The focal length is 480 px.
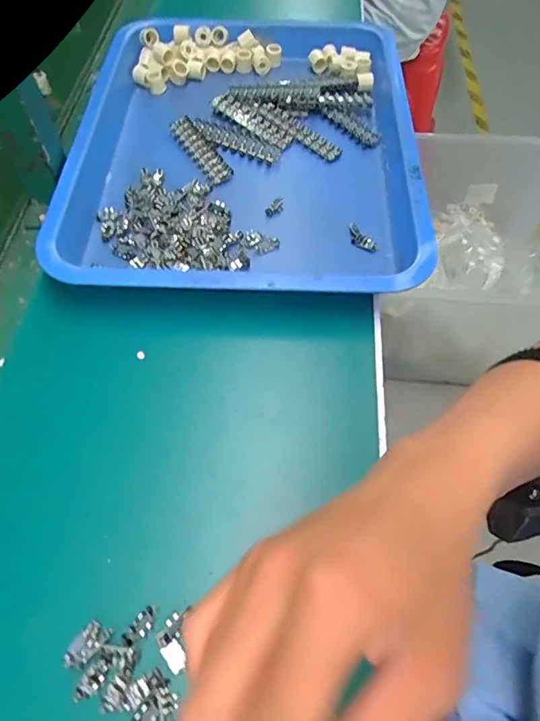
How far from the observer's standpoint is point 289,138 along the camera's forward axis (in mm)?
530

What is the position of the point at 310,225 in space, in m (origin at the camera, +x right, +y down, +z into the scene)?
(0.040, -0.131, 0.470)

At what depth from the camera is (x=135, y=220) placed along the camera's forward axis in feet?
1.525

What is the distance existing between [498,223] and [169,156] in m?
1.036

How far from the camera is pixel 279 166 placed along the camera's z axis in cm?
50.6

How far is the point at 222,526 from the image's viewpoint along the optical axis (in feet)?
1.526

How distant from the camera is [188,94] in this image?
1.926 feet

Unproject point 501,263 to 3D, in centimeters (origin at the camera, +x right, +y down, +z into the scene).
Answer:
(52.6, -22.0, 109.7)

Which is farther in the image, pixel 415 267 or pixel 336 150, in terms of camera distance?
pixel 336 150

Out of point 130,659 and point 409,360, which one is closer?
point 130,659

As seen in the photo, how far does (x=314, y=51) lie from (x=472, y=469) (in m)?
0.584

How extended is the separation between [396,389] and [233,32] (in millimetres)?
797

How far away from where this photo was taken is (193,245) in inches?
17.45

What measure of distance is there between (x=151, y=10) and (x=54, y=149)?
1.693 ft

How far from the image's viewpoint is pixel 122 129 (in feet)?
1.843

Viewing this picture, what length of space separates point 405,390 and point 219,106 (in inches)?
31.47

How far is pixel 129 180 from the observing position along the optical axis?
500 mm

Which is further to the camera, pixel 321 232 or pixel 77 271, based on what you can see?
pixel 321 232

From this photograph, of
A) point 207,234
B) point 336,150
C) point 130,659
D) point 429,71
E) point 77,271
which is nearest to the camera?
point 130,659

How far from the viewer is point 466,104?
2.029 m

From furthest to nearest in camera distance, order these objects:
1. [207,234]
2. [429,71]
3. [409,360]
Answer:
[429,71], [409,360], [207,234]

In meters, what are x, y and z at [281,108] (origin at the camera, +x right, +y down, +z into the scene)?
(0.013, -0.284, 0.547)

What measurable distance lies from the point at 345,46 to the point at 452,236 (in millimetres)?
596
